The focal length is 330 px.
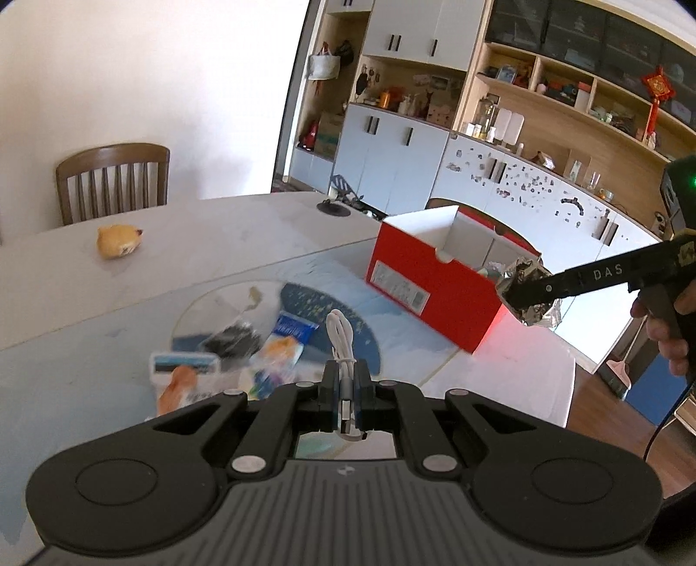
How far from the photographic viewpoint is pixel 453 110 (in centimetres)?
203.5

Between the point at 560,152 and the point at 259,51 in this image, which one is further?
the point at 560,152

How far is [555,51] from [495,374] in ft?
7.096

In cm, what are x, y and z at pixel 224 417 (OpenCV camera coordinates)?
(-3.1, 3.3, 7.6)

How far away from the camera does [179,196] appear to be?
1171 mm

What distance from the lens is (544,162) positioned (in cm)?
167.6

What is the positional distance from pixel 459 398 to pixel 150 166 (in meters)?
1.248

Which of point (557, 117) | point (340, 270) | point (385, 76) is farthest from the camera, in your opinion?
point (385, 76)

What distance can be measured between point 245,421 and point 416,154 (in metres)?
2.371

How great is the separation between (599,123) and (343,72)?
7.379 ft

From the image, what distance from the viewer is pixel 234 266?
46.6 centimetres

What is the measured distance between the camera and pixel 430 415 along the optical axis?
0.261 feet

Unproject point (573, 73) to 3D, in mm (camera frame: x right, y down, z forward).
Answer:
(1437, -1359, 1329)

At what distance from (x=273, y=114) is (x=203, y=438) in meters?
1.474

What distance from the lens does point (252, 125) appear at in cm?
122.9

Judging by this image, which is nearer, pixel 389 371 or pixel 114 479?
pixel 114 479

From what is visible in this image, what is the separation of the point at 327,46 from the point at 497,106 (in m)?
1.740

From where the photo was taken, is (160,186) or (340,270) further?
(160,186)

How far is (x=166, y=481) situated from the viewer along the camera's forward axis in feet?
0.158

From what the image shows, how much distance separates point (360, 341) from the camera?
393 mm

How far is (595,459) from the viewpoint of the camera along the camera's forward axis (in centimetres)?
4.8

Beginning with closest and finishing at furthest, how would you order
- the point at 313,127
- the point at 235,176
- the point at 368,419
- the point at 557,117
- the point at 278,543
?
the point at 278,543
the point at 368,419
the point at 235,176
the point at 557,117
the point at 313,127

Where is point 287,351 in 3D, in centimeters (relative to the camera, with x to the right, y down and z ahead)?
(-6.0, 6.4, 33.1)
